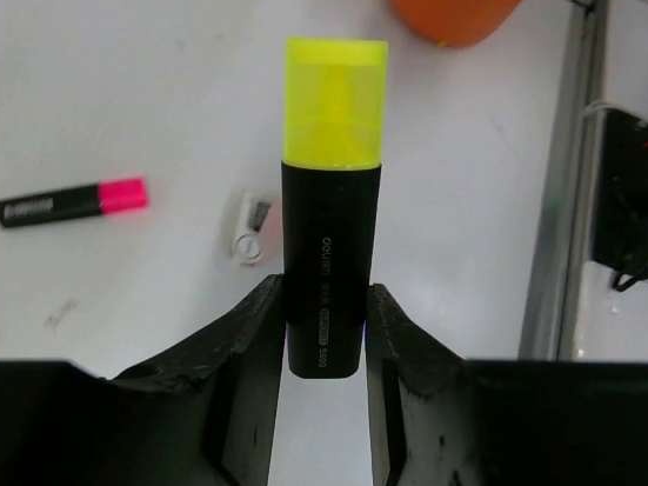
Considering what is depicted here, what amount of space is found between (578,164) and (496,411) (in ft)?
1.854

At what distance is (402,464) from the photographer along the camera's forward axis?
0.060 metres

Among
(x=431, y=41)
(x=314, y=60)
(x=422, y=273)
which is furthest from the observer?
(x=431, y=41)

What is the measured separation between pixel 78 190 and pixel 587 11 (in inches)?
25.86

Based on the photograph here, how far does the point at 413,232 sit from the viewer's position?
0.440 m

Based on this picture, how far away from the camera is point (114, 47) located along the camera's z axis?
0.420 metres

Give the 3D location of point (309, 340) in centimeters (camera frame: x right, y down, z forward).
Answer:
(-0.4, 3.1, 14.6)

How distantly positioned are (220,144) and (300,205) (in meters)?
0.315

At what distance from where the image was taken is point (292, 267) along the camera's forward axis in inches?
5.41

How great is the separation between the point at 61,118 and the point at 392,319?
391 mm

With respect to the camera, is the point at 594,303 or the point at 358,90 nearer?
the point at 358,90

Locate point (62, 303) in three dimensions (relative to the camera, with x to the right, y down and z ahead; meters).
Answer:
(-0.198, 0.046, 0.357)

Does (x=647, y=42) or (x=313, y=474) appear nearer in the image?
(x=313, y=474)

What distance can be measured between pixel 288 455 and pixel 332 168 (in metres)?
0.308

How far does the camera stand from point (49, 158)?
1.256 feet

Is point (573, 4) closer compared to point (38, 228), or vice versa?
point (38, 228)

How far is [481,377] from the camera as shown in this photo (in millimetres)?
35

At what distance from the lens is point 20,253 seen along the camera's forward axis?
360 millimetres

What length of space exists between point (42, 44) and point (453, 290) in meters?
0.427

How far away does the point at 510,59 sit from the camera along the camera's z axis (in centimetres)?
52.7

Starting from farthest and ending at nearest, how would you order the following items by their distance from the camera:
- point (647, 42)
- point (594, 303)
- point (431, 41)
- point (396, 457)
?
point (647, 42)
point (431, 41)
point (594, 303)
point (396, 457)

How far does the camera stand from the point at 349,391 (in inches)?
15.26

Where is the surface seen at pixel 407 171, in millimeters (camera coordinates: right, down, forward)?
(83, -71, 456)
